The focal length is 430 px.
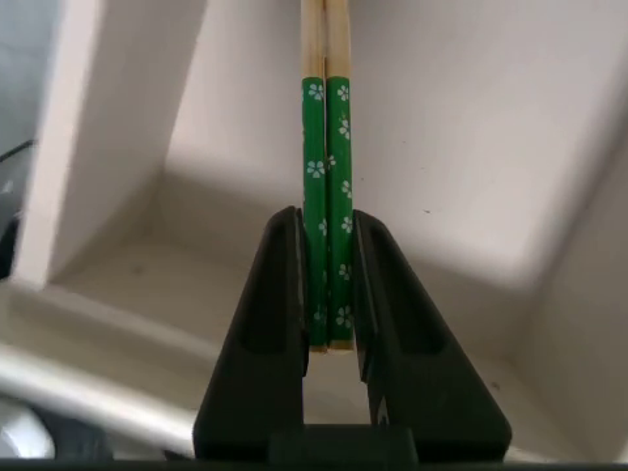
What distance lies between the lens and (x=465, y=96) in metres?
0.32

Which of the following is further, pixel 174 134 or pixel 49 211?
pixel 174 134

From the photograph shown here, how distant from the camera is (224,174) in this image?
1.115 feet

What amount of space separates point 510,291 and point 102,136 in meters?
0.32

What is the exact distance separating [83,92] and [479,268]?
0.30 meters

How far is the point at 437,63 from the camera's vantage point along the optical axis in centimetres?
32.0

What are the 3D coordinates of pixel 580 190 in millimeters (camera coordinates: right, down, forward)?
(199, -34, 330)

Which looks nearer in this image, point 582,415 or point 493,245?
point 582,415

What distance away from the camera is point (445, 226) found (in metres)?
0.34

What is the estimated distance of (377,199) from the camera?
13.38 inches

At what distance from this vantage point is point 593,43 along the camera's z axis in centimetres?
31.1

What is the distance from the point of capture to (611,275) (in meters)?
0.28

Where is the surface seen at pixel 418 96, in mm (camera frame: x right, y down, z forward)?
(77, -105, 325)

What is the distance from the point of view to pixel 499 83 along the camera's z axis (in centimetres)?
32.1

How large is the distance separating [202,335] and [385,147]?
19.8 cm

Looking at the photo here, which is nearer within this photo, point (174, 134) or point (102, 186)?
point (102, 186)

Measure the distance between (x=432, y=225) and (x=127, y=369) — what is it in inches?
9.49

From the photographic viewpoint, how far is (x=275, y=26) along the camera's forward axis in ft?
1.05

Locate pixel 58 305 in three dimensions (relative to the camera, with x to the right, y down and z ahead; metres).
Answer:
(-0.134, 0.037, 0.217)

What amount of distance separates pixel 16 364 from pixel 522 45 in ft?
1.21

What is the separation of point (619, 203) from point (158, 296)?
30.5cm
